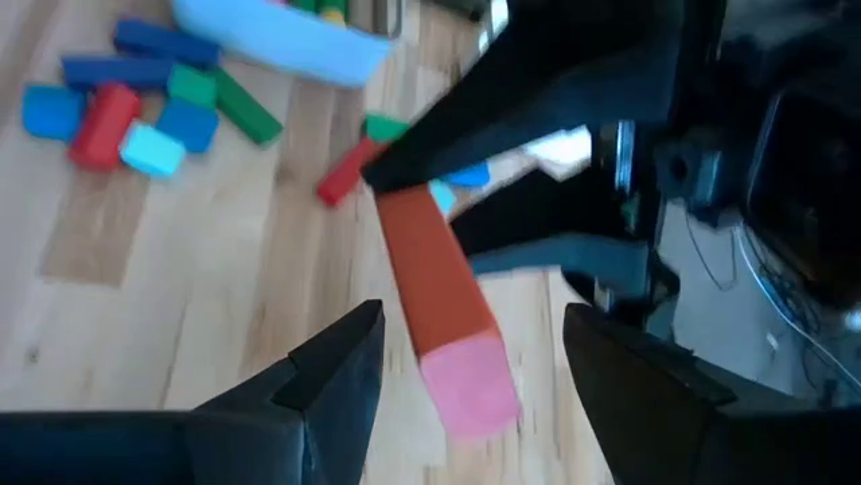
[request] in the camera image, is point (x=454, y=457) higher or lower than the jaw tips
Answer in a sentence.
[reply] Point (x=454, y=457) is lower in the camera image.
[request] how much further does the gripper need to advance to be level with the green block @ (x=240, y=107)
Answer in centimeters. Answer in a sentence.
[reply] Ignoring sideways offset, the green block @ (x=240, y=107) is ahead of the fingertips along the gripper's pointing direction by 28.9 centimeters.
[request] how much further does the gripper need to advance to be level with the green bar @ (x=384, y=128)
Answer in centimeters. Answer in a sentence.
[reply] Ignoring sideways offset, the green bar @ (x=384, y=128) is ahead of the fingertips along the gripper's pointing direction by 35.5 centimeters.
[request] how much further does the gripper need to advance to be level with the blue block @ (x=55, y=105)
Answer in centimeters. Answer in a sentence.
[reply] Ignoring sideways offset, the blue block @ (x=55, y=105) is ahead of the fingertips along the gripper's pointing direction by 21.6 centimeters.
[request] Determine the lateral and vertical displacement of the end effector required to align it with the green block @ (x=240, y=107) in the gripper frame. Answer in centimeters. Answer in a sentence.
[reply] The gripper should go 17.7 centimeters to the left and 3.6 centimeters up.
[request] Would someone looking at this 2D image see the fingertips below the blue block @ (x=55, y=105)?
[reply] Yes.
